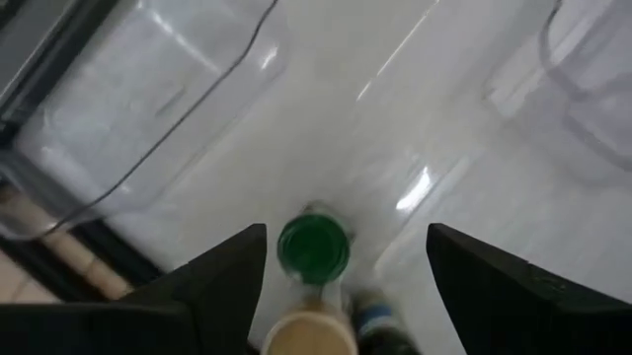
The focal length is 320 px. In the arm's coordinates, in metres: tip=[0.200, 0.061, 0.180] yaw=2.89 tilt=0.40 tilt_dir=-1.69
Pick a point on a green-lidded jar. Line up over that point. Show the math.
Green-lidded jar: at (315, 250)
Going straight down, the gripper lands at: (342, 211)
Offset right in the image: about -0.018 m
Offset up in the image: about -0.019 m
Image right, in the arm's axes = (cos(yaw), sin(yaw)) = (cos(2.89), sin(2.89)) = (-0.969, 0.249)
Image up, in the arm's axes = (-sin(yaw), cos(yaw)) = (-0.249, -0.969)
Move = offset right * image right + offset up * image up = -0.018 * (-0.969, 0.249) + (-0.019) * (-0.249, -0.969) = (0.022, 0.014) m
Goal = tip + move = (0.200, 0.061) + (0.022, 0.014) = (0.222, 0.075) m
Distance to move = sqrt(0.022^2 + 0.014^2) = 0.026 m
Lined up before moving (within 0.02 m)? 0.026 >= 0.02, so no
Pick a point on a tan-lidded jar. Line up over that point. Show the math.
Tan-lidded jar: at (308, 334)
Going straight down, the gripper lands at: (342, 211)
Offset right in the image: about -0.022 m
Offset up in the image: about -0.069 m
Image right, in the arm's axes = (cos(yaw), sin(yaw)) = (cos(2.89), sin(2.89)) = (-0.969, 0.249)
Image up, in the arm's axes = (-sin(yaw), cos(yaw)) = (-0.249, -0.969)
Move = offset right * image right + offset up * image up = -0.022 * (-0.969, 0.249) + (-0.069) * (-0.249, -0.969) = (0.038, 0.061) m
Goal = tip + move = (0.200, 0.061) + (0.038, 0.061) = (0.238, 0.122) m
Distance to move = sqrt(0.038^2 + 0.061^2) = 0.072 m
Lined up before moving (within 0.02 m)? 0.072 >= 0.02, so no
